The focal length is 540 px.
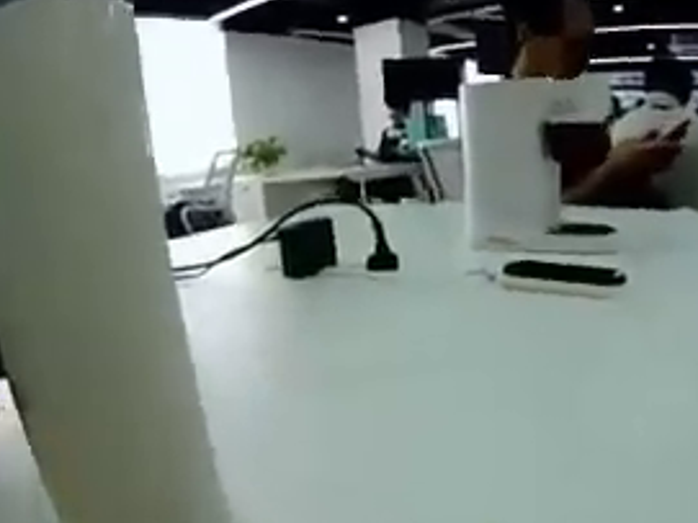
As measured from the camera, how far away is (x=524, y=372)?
1.040 feet

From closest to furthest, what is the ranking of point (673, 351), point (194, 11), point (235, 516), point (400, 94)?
1. point (235, 516)
2. point (673, 351)
3. point (400, 94)
4. point (194, 11)

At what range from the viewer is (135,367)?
0.152 m

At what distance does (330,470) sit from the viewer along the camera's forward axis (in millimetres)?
238

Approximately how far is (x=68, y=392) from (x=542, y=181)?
626 millimetres

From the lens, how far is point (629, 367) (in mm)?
301

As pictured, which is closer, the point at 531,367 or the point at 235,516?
the point at 235,516

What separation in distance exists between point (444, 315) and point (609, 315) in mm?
136

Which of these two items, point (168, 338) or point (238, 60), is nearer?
point (168, 338)

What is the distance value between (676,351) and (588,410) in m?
0.109

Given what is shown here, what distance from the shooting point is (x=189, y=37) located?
5.689 meters

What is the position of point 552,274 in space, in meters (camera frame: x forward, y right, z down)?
(0.481, 0.189, 0.010)

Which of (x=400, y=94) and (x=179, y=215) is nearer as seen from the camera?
(x=179, y=215)

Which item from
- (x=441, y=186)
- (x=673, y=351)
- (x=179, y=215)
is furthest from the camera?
(x=179, y=215)

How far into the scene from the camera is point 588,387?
0.930 feet

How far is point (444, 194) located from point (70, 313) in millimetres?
2656

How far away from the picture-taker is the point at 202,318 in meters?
0.501

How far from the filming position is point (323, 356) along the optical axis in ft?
1.242

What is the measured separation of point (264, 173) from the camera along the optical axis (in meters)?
4.492

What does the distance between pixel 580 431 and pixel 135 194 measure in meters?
0.224

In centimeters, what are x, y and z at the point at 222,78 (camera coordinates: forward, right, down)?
(596.3, -145.1, -214.3)

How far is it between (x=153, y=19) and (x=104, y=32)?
625.9 cm

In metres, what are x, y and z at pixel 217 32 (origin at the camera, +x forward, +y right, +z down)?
(5.867, -1.524, -2.715)
